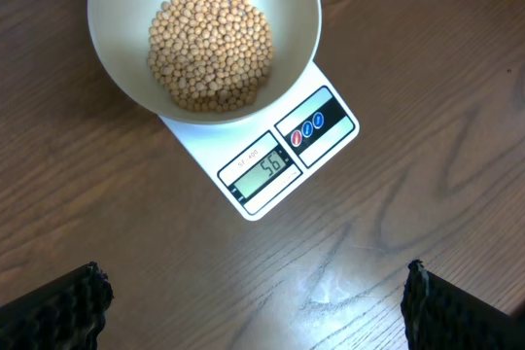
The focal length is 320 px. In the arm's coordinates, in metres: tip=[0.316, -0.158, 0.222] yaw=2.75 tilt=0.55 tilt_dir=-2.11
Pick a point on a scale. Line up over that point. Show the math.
Scale: pixel (280, 159)
Spot straight below the gripper: (238, 227)
Error right in the image ≈ 0.039 m
Error up in the image ≈ 0.067 m
Image right, in the arm's axes = (cos(yaw), sin(yaw)) = (cos(2.75), sin(2.75)) = (-0.924, 0.382)
Image up, in the arm's axes = (-sin(yaw), cos(yaw)) = (-0.382, -0.924)
Move = error right × image right + error up × image up = 0.039 × (-0.924, 0.382) + 0.067 × (-0.382, -0.924) = (-0.062, -0.047) m
Goal = tip + move = (0.316, -0.158) + (-0.062, -0.047) = (0.254, -0.205) m
Length of the move = √((-0.062)² + (-0.047)²) = 0.078 m
Already lined up (within 0.02 m)? 0.078 ≥ 0.02, so no
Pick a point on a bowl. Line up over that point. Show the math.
Bowl: pixel (121, 67)
Spot straight below the gripper: (238, 227)
Error right in the image ≈ -0.093 m
Error up in the image ≈ 0.126 m
Image right, in the arm's axes = (cos(yaw), sin(yaw)) = (cos(2.75), sin(2.75)) = (-0.924, 0.382)
Image up, in the arm's axes = (-sin(yaw), cos(yaw)) = (-0.382, -0.924)
Move = error right × image right + error up × image up = -0.093 × (-0.924, 0.382) + 0.126 × (-0.382, -0.924) = (0.038, -0.152) m
Goal = tip + move = (0.316, -0.158) + (0.038, -0.152) = (0.354, -0.310) m
Length of the move = √(0.038² + (-0.152)²) = 0.157 m
Already lined up (within 0.02 m)? 0.157 ≥ 0.02, so no
